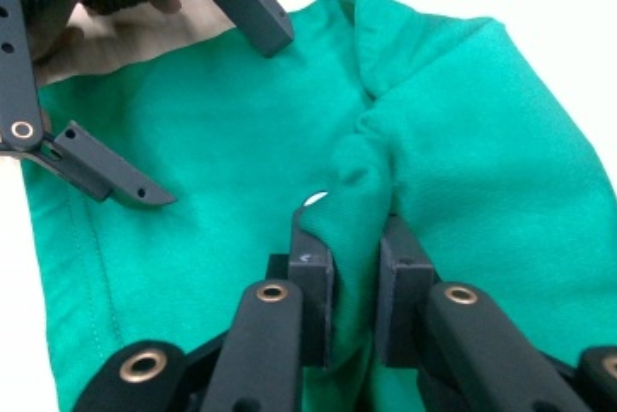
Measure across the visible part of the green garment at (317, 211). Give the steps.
True span: about 18.4 cm
Edges: (37, 251), (604, 172)
Apparent span = sqrt((604 - 37)^2 + (251 - 172)^2) = 572 px
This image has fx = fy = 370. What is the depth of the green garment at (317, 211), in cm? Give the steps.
Distance = focal length * true span / apparent span = 370 * 18.4 / 572 = 11.9 cm
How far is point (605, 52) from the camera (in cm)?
18.6
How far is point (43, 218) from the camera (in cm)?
14.1
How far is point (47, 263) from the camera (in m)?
0.13
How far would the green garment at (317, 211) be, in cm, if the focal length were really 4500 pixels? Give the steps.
Distance = focal length * true span / apparent span = 4500 * 18.4 / 572 = 144.8 cm
